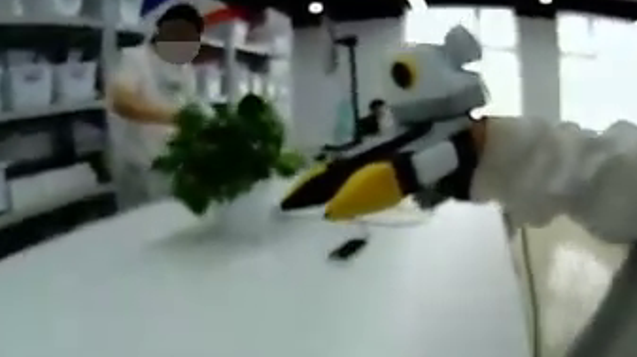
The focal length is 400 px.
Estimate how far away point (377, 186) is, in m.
0.255
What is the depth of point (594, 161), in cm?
27.2
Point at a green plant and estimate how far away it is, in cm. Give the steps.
Position in the image: (222, 152)
Opposite edges: (162, 173), (281, 123)
Span in pixels = sqrt((281 - 162)^2 + (173 - 123)^2) = 129 px
Actual span: about 29.0 cm
Depth = focal length * actual span / span in pixels = 400 * 29.0 / 129 = 89.9 cm
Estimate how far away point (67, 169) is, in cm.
228.4
